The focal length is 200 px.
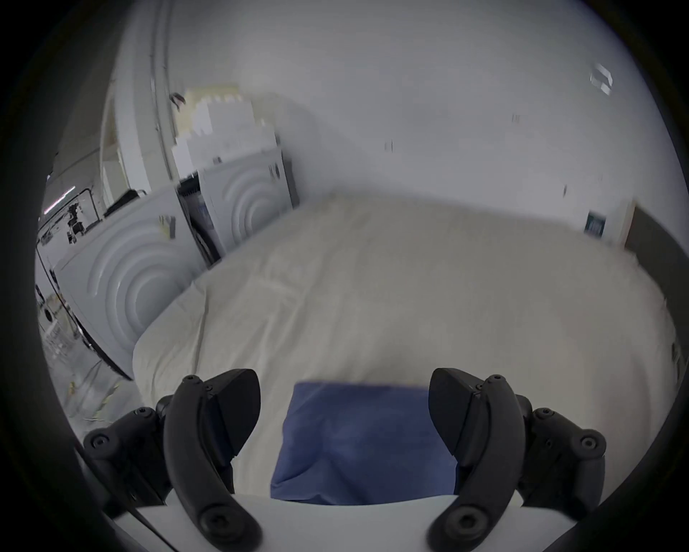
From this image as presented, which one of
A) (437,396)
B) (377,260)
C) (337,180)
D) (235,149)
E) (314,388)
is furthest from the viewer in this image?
(337,180)

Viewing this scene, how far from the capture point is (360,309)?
1.378ft

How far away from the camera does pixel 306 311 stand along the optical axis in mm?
432

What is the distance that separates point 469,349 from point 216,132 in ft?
3.875

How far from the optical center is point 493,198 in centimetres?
80.4

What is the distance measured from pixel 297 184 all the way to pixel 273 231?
2.096 feet

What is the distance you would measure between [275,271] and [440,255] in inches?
18.72

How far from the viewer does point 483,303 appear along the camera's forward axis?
0.378 metres

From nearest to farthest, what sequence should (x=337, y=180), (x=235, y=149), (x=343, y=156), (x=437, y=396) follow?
(x=437, y=396) → (x=235, y=149) → (x=343, y=156) → (x=337, y=180)

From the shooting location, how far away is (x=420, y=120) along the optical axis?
2.473 ft

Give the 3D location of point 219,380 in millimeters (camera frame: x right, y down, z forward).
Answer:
(-58, 47, 74)

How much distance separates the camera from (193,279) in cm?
69.0

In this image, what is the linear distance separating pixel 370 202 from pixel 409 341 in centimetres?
77.6

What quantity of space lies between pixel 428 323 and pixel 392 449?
0.786 ft

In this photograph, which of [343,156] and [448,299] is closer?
[448,299]

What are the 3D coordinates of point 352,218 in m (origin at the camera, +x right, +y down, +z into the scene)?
(0.029, -0.235, 0.804)

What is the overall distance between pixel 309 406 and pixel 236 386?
0.203 metres

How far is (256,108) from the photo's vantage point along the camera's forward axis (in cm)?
99.0

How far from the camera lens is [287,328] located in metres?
0.401

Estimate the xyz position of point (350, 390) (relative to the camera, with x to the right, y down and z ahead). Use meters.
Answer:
(0.008, 0.165, 0.266)

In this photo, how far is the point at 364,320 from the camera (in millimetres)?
397

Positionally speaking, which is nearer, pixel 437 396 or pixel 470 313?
pixel 437 396

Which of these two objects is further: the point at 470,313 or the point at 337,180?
the point at 337,180
